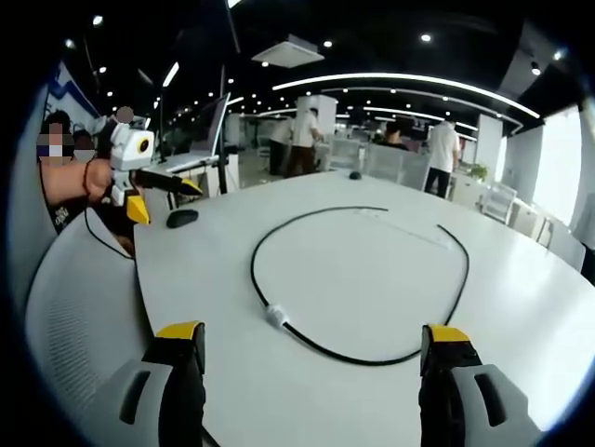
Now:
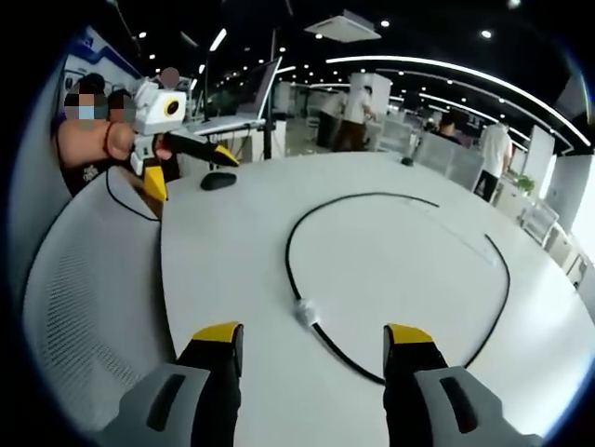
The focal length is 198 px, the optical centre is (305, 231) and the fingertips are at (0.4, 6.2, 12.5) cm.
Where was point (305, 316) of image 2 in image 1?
[276, 318]
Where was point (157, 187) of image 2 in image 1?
[140, 212]
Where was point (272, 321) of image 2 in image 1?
[245, 327]
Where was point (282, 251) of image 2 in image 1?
[247, 270]
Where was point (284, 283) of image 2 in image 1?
[253, 295]
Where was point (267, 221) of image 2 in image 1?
[231, 247]
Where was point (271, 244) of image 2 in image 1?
[236, 265]
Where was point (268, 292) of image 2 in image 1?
[238, 304]
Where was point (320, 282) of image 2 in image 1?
[285, 291]
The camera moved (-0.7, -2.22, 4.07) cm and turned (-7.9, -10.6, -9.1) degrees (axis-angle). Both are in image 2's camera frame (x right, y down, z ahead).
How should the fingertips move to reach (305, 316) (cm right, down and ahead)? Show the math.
In image 1: (276, 318)
Lens distortion: small
With the camera's turn undone = (276, 318) rotated by (7.9, 10.6, 9.1) degrees = (303, 284)
Shift in y = 284 - 316 = -32 px
Pixels from centre = 284 - 231 = 53 px
Depth = (focal length * move down - pixels from centre * move ahead) / shift = (198 * (-2.22) - 53 * 4.07) / (-32) = (-439.56 - 215.71) / (-32) = -655.27 / (-32) = 20.5 cm
Right of the camera ≈ 0.1 cm
Down from the camera ≈ 9.3 cm
Offset = (right, down, depth) - fingertips = (0.1, 9.3, 20.5) - (0.4, 6.2, 12.5) = (-0.3, 3.1, 8.0) cm
Is that point where the fingertips would close? no
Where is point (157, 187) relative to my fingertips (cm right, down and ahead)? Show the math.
In image 1: (140, 212)
Lens distortion: too large to triangulate
Estimated depth ≈ 16.9 cm
Right of the camera ≈ -16.3 cm
Down from the camera ≈ -4.9 cm
Offset = (right, down, depth) - fingertips = (-16.3, -4.9, 16.9) - (0.4, 6.2, 12.5) = (-16.7, -11.1, 4.4) cm
Is that point where the fingertips would close? no
